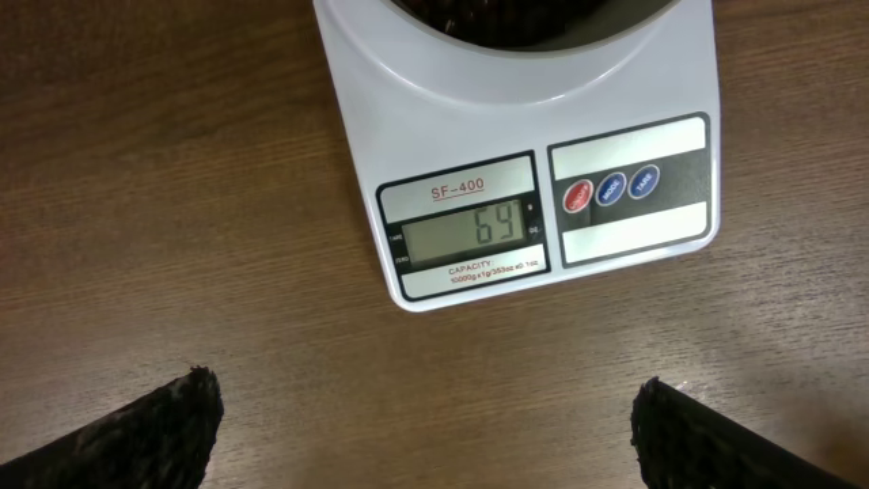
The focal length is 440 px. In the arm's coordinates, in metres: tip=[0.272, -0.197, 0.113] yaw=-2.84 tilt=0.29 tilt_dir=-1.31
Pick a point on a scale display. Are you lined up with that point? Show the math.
Scale display: pixel (469, 235)
Spot straight below the gripper: (431, 281)
Gap right in the picture ≈ 0.016 m
Gap up in the picture ≈ 0.021 m
Picture right, in the arm's axes = (cos(yaw), sin(yaw)) = (cos(-2.84), sin(-2.84)) = (-0.955, -0.297)
Picture up, in the arm's axes = (-sin(yaw), cos(yaw)) = (0.297, -0.955)
Move = gap right · picture right + gap up · picture up = 0.016 · (-0.955, -0.297) + 0.021 · (0.297, -0.955) = (-0.009, -0.025) m
Target = tip + move = (0.272, -0.197) + (-0.009, -0.025) = (0.263, -0.222) m
Distance to move = √((-0.009)² + (-0.025)²) = 0.027 m
Lined up (within 0.02 m)? 0.027 ≥ 0.02, so no
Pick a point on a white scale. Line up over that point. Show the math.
White scale: pixel (408, 82)
Spot straight below the gripper: (431, 281)
Gap right in the picture ≈ -0.010 m
Gap up in the picture ≈ 0.084 m
Picture right, in the arm's axes = (cos(yaw), sin(yaw)) = (cos(-2.84), sin(-2.84)) = (-0.955, -0.297)
Picture up, in the arm's axes = (-sin(yaw), cos(yaw)) = (0.297, -0.955)
Move = gap right · picture right + gap up · picture up = -0.010 · (-0.955, -0.297) + 0.084 · (0.297, -0.955) = (0.034, -0.077) m
Target = tip + move = (0.272, -0.197) + (0.034, -0.077) = (0.306, -0.274) m
Distance to move = √(0.034² + (-0.077)²) = 0.084 m
Lined up before the move (within 0.02 m)? 0.084 ≥ 0.02, so no
